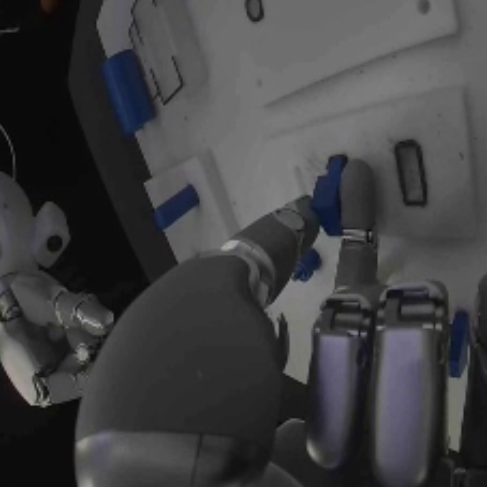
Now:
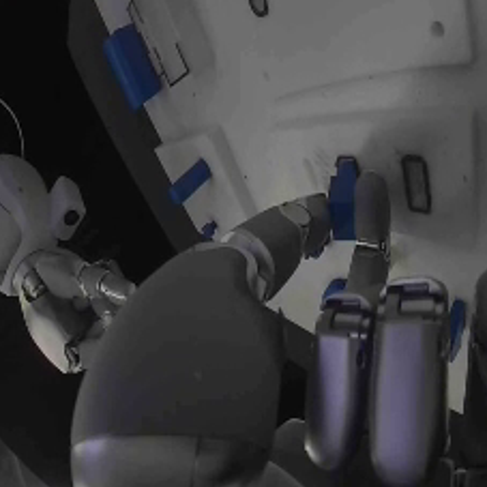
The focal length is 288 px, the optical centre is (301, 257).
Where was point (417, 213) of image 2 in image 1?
[412, 208]
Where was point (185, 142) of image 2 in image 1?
[174, 169]
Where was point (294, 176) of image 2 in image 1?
[285, 188]
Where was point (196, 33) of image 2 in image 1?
[192, 50]
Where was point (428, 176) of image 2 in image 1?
[422, 162]
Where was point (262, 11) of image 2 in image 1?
[258, 16]
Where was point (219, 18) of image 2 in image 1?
[216, 33]
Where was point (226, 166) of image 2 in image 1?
[214, 189]
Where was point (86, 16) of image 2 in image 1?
[89, 44]
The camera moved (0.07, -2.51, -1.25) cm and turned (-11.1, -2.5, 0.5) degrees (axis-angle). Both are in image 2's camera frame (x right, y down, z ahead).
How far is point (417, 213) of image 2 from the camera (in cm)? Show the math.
Same point in image 1: (412, 208)
Lens distortion: too large to triangulate
Depth by eye ≈ 12.9 cm
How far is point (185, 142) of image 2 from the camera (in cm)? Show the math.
Same point in image 1: (174, 169)
Lens distortion: too large to triangulate
Depth by eye ≈ 24.4 cm
